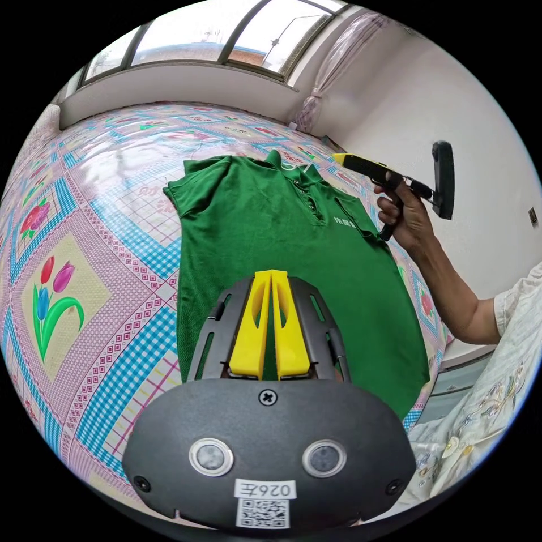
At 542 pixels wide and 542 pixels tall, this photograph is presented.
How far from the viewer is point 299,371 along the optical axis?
61 mm

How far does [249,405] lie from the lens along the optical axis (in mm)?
42

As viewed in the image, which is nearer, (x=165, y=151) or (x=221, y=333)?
(x=221, y=333)

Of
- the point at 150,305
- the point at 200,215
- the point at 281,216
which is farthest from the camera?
the point at 281,216

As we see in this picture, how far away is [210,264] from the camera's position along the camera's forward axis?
237mm

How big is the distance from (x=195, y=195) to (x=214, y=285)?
20.0 cm

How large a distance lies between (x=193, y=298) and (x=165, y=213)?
0.186 metres

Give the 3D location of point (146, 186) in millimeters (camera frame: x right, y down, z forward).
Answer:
(-286, -197, 271)

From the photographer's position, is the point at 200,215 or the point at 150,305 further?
the point at 200,215

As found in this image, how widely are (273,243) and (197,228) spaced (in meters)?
0.146

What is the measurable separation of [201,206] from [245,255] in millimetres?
134

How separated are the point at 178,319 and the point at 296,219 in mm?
334

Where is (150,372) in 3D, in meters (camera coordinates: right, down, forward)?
(-0.147, 0.122, 0.135)

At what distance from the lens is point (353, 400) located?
4.1cm

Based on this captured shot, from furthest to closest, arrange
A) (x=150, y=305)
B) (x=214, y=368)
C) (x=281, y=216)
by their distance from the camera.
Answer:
(x=281, y=216) > (x=150, y=305) > (x=214, y=368)

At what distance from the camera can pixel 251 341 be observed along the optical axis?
0.073m

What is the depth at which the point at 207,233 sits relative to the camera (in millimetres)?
262

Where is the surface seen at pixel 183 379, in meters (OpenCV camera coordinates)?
(-0.103, 0.125, 0.144)

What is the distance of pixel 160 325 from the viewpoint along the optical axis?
170mm

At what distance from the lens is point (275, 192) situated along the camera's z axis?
0.408 meters

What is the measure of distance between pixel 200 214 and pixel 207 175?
0.421 ft

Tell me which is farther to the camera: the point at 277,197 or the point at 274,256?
the point at 277,197
